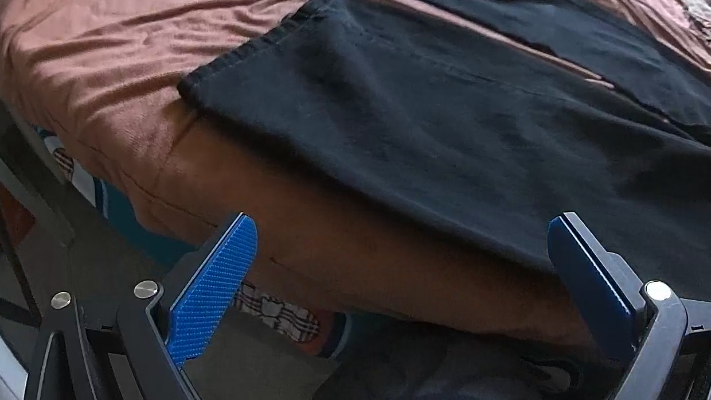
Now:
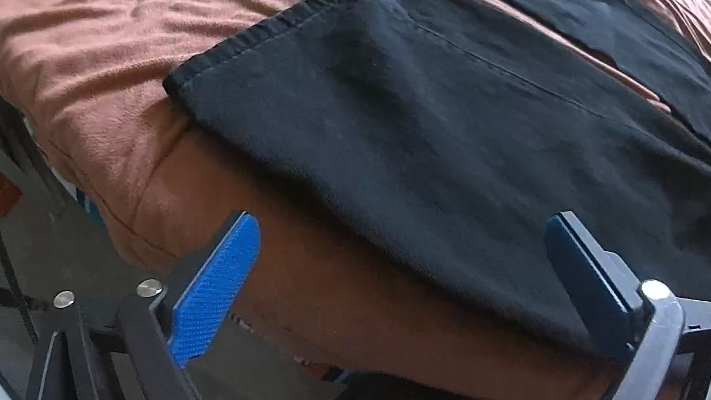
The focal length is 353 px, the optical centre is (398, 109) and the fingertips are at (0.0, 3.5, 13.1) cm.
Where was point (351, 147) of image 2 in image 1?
[319, 122]
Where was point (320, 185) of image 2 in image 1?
[299, 146]
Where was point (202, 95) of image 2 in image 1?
[208, 92]
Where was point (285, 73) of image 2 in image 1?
[267, 75]
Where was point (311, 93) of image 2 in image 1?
[287, 87]
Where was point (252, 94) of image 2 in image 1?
[244, 90]
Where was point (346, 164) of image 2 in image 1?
[313, 131]
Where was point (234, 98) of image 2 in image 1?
[231, 94]
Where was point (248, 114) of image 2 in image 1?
[243, 104]
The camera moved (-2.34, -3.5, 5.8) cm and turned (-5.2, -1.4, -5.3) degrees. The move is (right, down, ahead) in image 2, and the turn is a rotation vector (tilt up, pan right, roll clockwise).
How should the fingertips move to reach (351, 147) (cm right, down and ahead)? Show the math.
In image 1: (319, 122)
Lens distortion: small
With the camera's turn undone = (319, 122) rotated by (5.2, 1.4, 5.3) degrees = (328, 83)
Parallax in y = 83 - 147 = -64 px
Pixels from centre = 83 - 109 = -26 px
Depth = (focal length * move down - pixels from centre * move ahead) / parallax = (353 * (-3.5) - (-26) * 5.8) / (-64) = (-1235.5 - (-150.8)) / (-64) = -1084.7 / (-64) = 16.9 cm
Right of the camera = (x - centre x) * depth / focal length = (351 - 398) * 16.9 / 353 = -2.3 cm
Down from the camera = (y - centre y) * depth / focal length = (147 - 109) * 16.9 / 353 = 1.8 cm
Offset = (right, down, depth) - fingertips = (-2.3, 1.8, 16.9) - (0.0, 3.5, 13.1) = (-2.3, -1.7, 3.8) cm
Would the fingertips close on that exact spot? no
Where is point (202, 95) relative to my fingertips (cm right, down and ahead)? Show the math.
In image 1: (208, 92)
Lens distortion: too large to triangulate
Estimated depth ~ 15.3 cm
Right of the camera ~ -9.5 cm
Down from the camera ~ -0.7 cm
Offset = (right, down, depth) - fingertips = (-9.5, -0.7, 15.3) - (0.0, 3.5, 13.1) = (-9.5, -4.2, 2.2) cm
Would the fingertips close on that exact spot? no
